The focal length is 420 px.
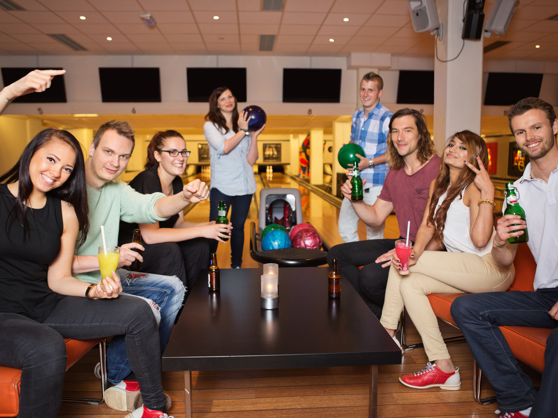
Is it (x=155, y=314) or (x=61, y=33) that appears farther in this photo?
(x=61, y=33)

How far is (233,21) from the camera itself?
5.08m

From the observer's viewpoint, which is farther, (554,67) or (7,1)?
(554,67)

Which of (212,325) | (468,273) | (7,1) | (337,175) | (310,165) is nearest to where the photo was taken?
(212,325)

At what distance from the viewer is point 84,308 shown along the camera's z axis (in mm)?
1393

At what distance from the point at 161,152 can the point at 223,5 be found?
3044 millimetres

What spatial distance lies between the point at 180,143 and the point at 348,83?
5.39 metres

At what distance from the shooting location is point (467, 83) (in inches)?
155

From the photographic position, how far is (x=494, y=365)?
1453mm

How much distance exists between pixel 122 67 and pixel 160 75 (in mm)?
588

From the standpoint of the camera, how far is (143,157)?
16.3 meters

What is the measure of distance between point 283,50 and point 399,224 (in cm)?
486

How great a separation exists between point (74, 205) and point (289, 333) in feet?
2.80

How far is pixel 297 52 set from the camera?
6576mm

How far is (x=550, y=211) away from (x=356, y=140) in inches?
66.7

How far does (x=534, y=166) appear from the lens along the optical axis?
62.3 inches

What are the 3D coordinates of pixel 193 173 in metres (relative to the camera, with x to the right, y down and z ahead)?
(-4.41, -1.82, 21.63)

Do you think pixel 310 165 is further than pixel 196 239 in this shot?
Yes

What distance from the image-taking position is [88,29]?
528 centimetres

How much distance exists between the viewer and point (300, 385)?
174 cm

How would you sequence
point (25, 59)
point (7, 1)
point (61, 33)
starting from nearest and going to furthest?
point (7, 1)
point (61, 33)
point (25, 59)

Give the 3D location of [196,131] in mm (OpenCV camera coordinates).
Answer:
(-2672, -2494, 13537)

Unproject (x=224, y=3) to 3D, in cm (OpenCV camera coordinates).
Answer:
(-59, -222, 452)
